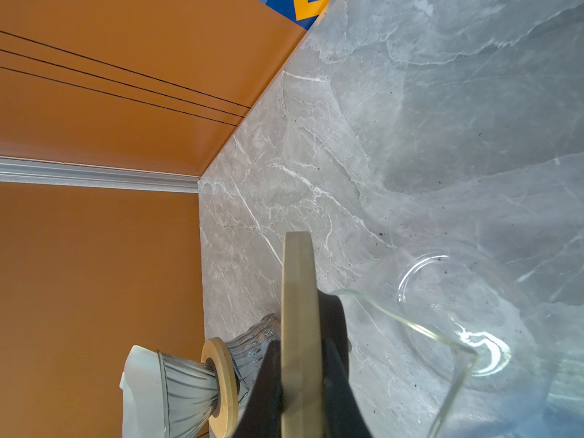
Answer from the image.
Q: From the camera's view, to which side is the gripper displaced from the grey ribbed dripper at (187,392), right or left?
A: Right
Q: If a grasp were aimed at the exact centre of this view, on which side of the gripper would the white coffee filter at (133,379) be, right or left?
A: Left
